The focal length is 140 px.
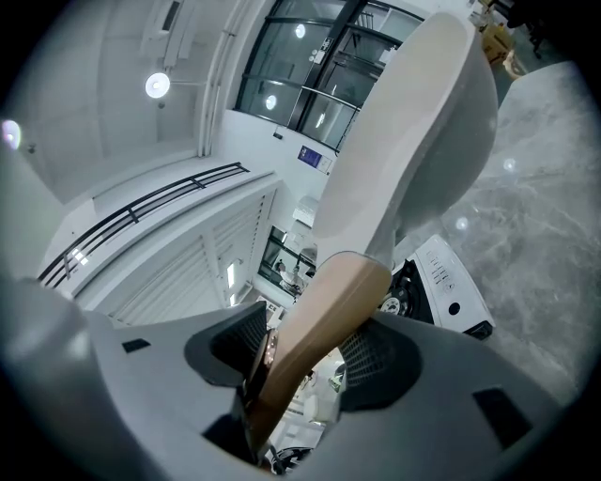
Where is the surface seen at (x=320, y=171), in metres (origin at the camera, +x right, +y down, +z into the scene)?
(0.362, -1.220, 2.505)

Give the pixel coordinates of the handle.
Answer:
[329, 311]

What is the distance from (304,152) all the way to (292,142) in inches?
12.65

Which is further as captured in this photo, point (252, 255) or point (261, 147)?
point (252, 255)

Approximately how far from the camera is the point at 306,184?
276.2cm

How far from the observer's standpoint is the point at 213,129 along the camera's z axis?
268.5 centimetres

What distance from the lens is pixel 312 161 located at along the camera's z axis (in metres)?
2.46

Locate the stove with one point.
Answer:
[441,283]

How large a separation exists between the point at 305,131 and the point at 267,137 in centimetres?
79.2

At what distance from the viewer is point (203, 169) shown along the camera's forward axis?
260.7 cm

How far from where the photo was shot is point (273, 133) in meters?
2.40

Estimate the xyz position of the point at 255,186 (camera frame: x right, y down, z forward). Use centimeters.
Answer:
(-81.2, -89.3, 238.7)

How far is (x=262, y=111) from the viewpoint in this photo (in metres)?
2.42

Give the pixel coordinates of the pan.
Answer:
(413, 132)

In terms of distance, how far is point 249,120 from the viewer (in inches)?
95.45

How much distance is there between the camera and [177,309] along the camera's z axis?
2149 millimetres

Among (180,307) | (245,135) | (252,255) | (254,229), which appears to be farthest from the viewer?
(252,255)

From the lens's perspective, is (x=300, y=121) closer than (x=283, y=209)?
Yes

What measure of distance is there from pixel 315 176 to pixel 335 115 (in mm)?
1198

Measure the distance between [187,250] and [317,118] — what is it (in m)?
3.16
